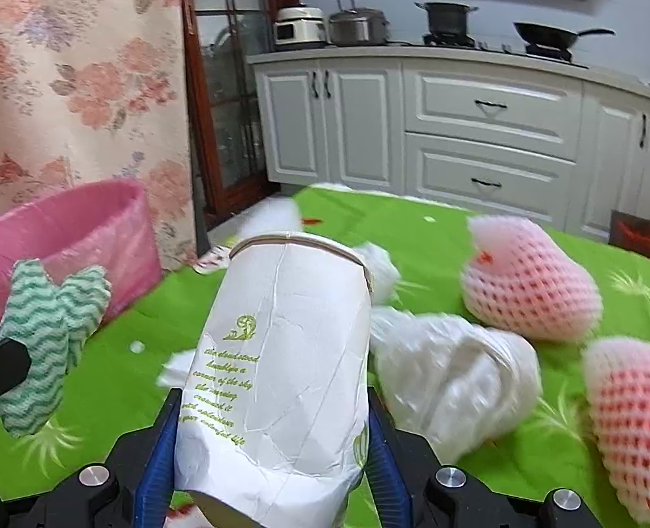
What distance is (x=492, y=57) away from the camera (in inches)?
50.98

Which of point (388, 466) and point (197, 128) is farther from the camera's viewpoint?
point (197, 128)

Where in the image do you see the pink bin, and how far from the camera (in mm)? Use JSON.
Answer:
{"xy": [60, 254], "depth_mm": 256}

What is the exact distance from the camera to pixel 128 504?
62 millimetres

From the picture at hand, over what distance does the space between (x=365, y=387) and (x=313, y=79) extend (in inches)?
72.56

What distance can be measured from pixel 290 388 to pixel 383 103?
170.9cm

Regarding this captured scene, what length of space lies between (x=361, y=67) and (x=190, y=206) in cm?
120.7

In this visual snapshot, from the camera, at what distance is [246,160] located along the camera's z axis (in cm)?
224.3

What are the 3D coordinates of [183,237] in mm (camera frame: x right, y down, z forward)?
(-267, -53, 736)

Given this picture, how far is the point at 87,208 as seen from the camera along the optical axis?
0.434 meters

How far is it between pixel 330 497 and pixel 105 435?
18.8 centimetres

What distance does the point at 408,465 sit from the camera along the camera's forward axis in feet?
0.270

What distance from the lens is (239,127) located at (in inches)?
84.43

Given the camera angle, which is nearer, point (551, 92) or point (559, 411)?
point (559, 411)

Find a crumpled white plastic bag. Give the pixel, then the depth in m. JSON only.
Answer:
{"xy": [453, 385], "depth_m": 0.172}

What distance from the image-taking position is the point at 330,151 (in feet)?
6.156

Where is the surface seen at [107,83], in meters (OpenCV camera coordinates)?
(-0.331, -0.296, 0.528)

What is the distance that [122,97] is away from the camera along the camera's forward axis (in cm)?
56.2

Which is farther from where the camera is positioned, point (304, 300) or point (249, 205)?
point (249, 205)

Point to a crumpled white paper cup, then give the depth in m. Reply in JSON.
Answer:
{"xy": [283, 379], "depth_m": 0.100}
